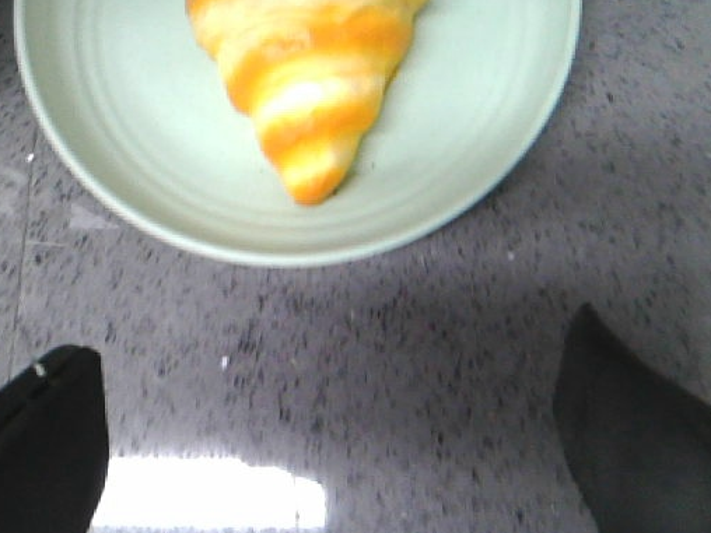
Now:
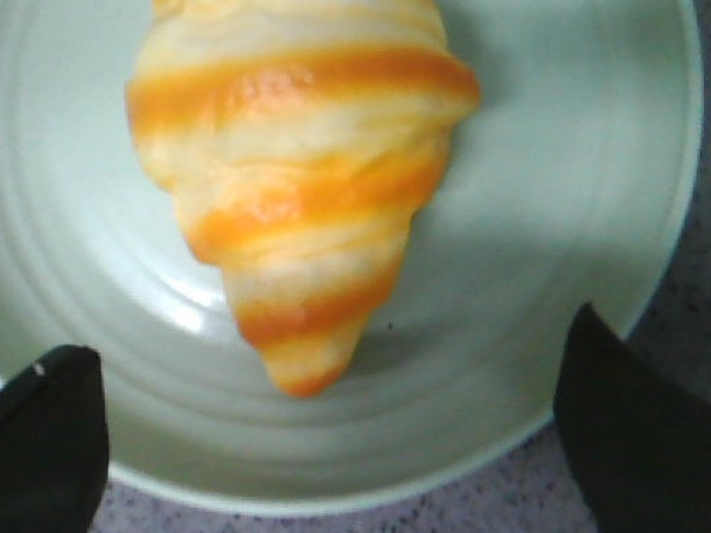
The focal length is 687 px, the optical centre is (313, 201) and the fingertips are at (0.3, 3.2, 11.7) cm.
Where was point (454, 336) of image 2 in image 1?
[417, 169]
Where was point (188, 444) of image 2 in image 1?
[229, 237]
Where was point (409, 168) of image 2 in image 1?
[383, 22]
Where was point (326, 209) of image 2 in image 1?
[328, 44]
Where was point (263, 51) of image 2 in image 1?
out of view
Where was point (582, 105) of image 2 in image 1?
[505, 9]
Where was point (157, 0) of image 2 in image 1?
out of view
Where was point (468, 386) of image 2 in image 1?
[424, 200]
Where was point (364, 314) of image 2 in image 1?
[355, 133]
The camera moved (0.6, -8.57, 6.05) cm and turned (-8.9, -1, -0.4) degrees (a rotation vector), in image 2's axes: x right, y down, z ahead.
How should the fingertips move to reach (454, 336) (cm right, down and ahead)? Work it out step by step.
Match in image 1: (417, 169)
Lens distortion: small
Without the rotation = (417, 169) rotated by (8.9, 1, 0.4) degrees = (432, 61)
Shift in y = 61 - 336 = -275 px
Pixels from centre = 61 - 201 = -140 px
Depth = (focal length × move down - pixels from centre × move ahead) / shift = (687 × (-8.57) - (-140) × 6.05) / (-275) = (-5887.59 - (-847)) / (-275) = -5040.59 / (-275) = 18.3 cm
Right of the camera = (x - centre x) × depth / focal length = (454 - 313) × 18.3 / 687 = 3.8 cm
Down from the camera = (y - centre y) × depth / focal length = (336 - 201) × 18.3 / 687 = 3.6 cm
Offset = (right, down, depth) - fingertips = (3.8, 3.6, 18.3) - (0.3, 3.2, 11.7) = (3.5, 0.4, 6.6) cm
Would closing now pinch that exact spot? no
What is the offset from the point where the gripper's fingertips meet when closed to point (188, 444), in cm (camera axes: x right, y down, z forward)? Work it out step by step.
Match in image 1: (229, 237)
Lens distortion: small
Without the rotation = (229, 237) rotated by (8.9, 1, 0.4) degrees = (241, 129)
Shift in y = 129 - 444 = -315 px
Pixels from centre = 129 - 201 = -72 px
Depth = (focal length × move down - pixels from centre × move ahead) / shift = (687 × (-8.57) - (-72) × 6.05) / (-315) = (-5887.59 - (-435.6)) / (-315) = -5451.99 / (-315) = 17.3 cm
Right of the camera = (x - centre x) × depth / focal length = (188 - 313) × 17.3 / 687 = -3.1 cm
Down from the camera = (y - centre y) × depth / focal length = (444 - 201) × 17.3 / 687 = 6.1 cm
Offset = (right, down, depth) - fingertips = (-3.1, 6.1, 17.3) - (0.3, 3.2, 11.7) = (-3.4, 2.9, 5.6) cm
Would closing now pinch that exact spot? no
